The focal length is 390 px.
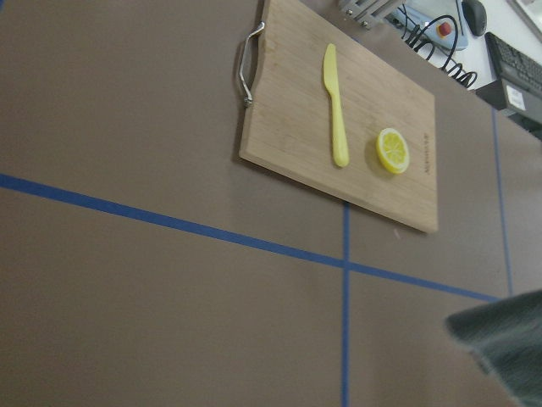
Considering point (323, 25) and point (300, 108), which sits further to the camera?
point (323, 25)

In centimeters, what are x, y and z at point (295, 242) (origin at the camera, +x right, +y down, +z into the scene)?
(2.5, 3.8, 41.5)

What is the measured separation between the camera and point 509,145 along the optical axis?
67.8 cm

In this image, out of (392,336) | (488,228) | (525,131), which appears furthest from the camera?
(525,131)

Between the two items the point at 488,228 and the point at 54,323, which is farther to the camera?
the point at 488,228

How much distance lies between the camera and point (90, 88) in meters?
0.351

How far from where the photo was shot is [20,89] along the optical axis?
32.2 centimetres

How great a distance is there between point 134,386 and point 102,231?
0.411ft

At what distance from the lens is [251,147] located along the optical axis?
41.1cm

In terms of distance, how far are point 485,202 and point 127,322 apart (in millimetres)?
532

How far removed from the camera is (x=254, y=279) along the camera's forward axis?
0.381 m

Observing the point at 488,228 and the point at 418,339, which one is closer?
the point at 418,339

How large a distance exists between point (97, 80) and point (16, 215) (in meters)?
0.139

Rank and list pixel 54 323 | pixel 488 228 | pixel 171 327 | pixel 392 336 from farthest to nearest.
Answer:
pixel 488 228 > pixel 392 336 > pixel 171 327 > pixel 54 323

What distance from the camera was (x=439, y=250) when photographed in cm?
52.2

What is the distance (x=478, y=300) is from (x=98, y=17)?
0.564 meters

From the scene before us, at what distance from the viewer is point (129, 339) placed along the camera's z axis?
315 millimetres

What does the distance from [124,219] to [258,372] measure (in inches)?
7.17

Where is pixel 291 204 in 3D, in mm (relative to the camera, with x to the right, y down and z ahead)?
(22, -1, 426)

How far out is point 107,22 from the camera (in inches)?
14.75

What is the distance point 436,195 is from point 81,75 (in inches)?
17.60

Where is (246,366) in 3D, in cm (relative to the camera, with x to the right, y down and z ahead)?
(-2.2, 14.5, 35.5)

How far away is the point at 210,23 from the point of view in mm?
435
